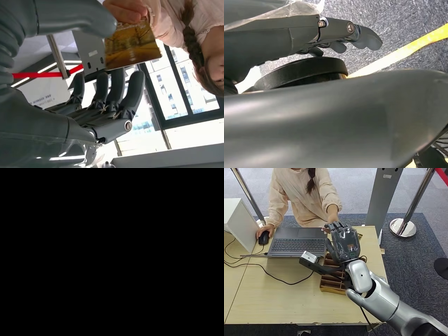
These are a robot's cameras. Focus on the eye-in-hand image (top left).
Q: I'm wondering how far point [183, 123] is from point [188, 109].
(A) 0.3 feet
(B) 0.7 feet
(C) 1.1 feet
(D) 0.5 feet
A: (C) 1.1 feet
Q: How far away from the viewer does point [188, 109] sit?
(A) 18.4 feet
(B) 32.9 feet
(C) 59.0 feet
(D) 10.3 feet
A: (D) 10.3 feet
Q: Need the closer of point [223, 148] and point [171, 136] to the camera.
(A) point [171, 136]
(B) point [223, 148]
A: (B) point [223, 148]
Q: Checking: how far is point [73, 57] from my camera right now?
(A) 12.0 feet
(B) 17.8 feet
(C) 8.1 feet
A: (A) 12.0 feet
Q: what is distance of point [61, 98] to the camera
(A) 3.2 feet
(B) 1.8 feet
(C) 5.7 feet
(D) 10.0 feet
A: (D) 10.0 feet
Q: Based on this photo, what's the distance between point [223, 148] and point [73, 57]?
(A) 6.0 feet
(B) 24.3 feet
(C) 12.0 feet
A: (C) 12.0 feet
